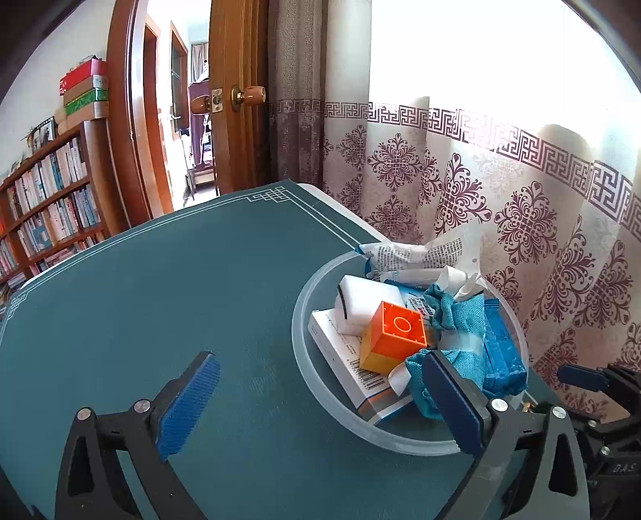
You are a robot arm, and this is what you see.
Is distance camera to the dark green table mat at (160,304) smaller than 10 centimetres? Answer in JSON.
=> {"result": false}
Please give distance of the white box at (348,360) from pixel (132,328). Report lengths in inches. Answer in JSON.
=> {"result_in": 9.4}
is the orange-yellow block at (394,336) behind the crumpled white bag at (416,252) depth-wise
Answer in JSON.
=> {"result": false}
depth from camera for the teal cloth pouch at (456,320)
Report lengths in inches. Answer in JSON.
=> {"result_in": 5.8}
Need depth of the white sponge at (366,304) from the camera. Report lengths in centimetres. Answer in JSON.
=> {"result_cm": 18.2}
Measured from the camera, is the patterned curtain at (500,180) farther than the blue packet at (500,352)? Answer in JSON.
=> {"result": true}
